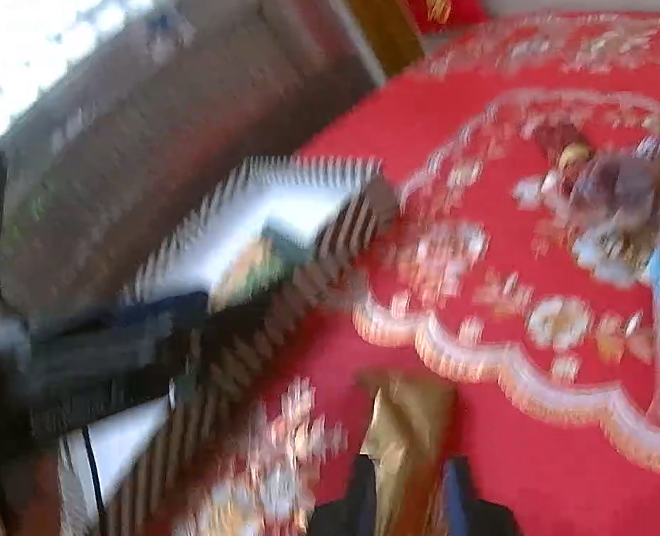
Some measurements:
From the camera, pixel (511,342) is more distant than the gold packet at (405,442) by 2.5 centimeters.
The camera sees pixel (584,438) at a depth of 13.5 centimeters.
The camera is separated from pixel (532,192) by 25.0 centimeters.
